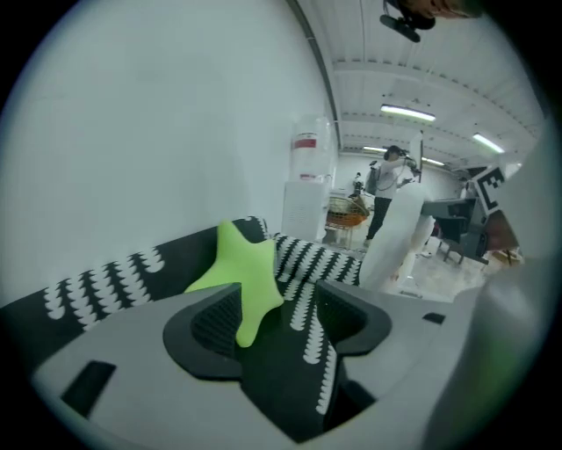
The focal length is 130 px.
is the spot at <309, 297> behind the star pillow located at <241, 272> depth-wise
Yes.
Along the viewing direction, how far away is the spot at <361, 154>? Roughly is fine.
Estimated at 199 inches.
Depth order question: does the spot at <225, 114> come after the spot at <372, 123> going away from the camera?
No.
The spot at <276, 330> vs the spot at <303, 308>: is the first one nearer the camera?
Yes.
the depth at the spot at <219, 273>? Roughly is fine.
Its depth is about 12 inches.
